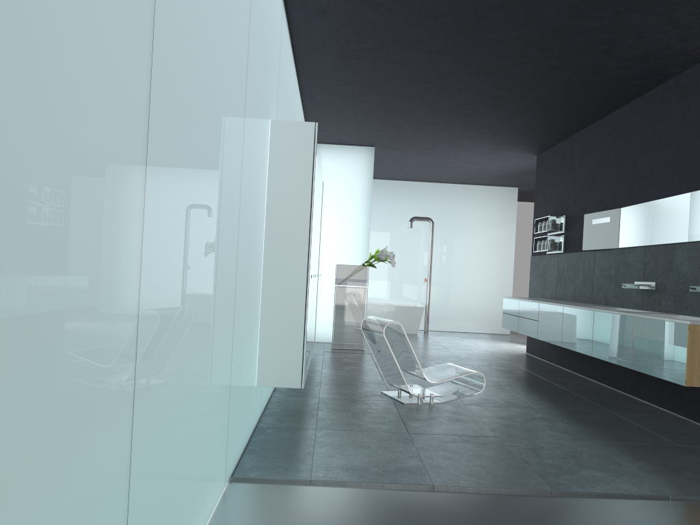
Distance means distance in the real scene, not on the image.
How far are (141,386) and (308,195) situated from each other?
3.31 metres

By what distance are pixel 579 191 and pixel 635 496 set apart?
645 cm

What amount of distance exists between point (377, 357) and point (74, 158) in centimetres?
563

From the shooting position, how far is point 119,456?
1736 millimetres

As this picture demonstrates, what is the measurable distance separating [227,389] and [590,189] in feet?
23.8

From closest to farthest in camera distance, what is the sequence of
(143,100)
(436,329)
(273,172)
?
(143,100) < (273,172) < (436,329)

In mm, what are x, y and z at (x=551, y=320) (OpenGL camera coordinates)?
(2779, -615, -8365)

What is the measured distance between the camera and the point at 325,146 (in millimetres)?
11499

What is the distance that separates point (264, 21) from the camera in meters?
4.32

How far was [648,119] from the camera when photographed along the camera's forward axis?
24.6ft

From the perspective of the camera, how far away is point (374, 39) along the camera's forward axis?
249 inches

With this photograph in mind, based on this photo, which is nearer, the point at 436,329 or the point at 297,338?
the point at 297,338

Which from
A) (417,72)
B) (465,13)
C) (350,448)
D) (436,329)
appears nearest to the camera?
(350,448)

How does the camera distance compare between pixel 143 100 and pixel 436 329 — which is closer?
pixel 143 100

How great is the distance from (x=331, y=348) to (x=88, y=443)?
30.5 ft

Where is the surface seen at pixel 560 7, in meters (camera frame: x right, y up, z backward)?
(1.86, 2.37, -5.37)

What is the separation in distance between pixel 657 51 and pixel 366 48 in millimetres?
3017

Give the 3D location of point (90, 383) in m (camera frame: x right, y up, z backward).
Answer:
(-0.64, -0.26, -1.49)

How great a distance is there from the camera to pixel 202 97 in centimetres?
253

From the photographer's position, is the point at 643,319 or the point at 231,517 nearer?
the point at 231,517

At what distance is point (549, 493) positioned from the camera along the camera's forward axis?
12.9 ft

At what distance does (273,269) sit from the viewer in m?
5.02

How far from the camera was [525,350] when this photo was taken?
39.7 feet
